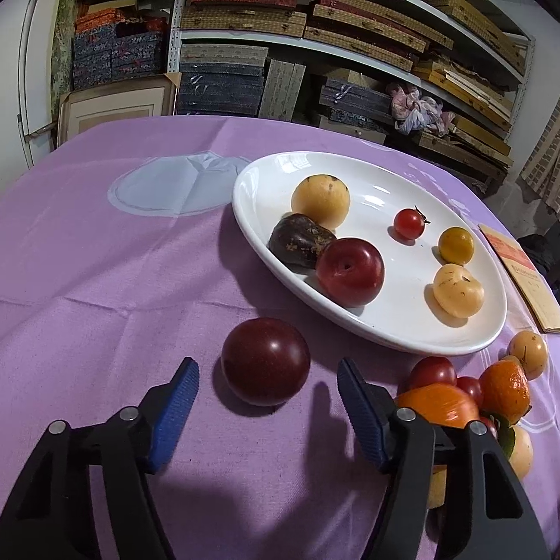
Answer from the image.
Operator: Let's figure out how wide the dark fruit at column 266, row 356 is.
Robot: ~1.5 inches
Operator: Which is closer to the camera if you compare the white plate and the dark fruit at column 266, row 356?
Robot: the dark fruit
